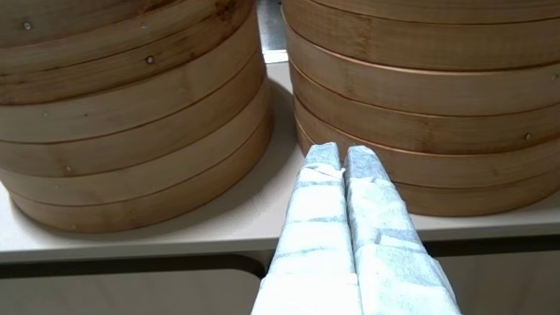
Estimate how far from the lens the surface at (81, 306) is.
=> 0.404 m
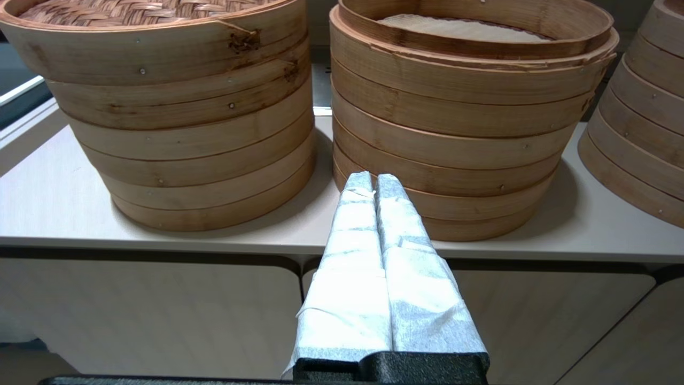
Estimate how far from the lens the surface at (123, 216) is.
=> 0.371 m
